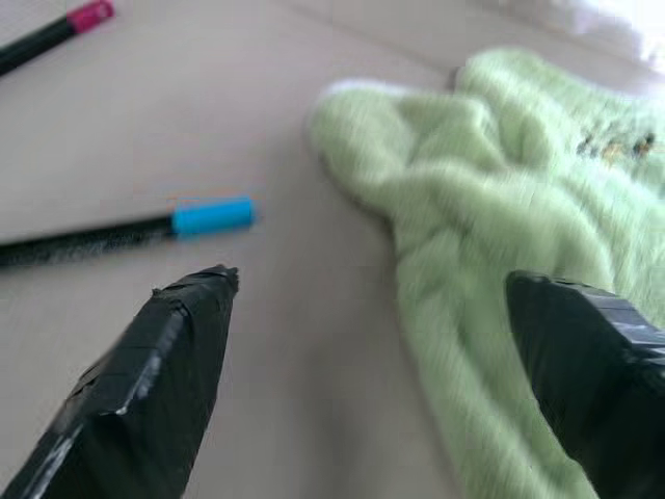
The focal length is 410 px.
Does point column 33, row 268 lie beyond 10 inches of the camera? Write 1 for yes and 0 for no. 0
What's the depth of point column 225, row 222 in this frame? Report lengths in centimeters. 16.9 centimeters
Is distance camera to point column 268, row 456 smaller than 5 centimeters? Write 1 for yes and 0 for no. 0
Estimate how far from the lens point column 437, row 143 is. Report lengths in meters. 0.196 meters
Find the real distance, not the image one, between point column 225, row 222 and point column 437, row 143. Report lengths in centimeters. 10.5 centimeters
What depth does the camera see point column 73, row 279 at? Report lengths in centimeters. 15.3 centimeters
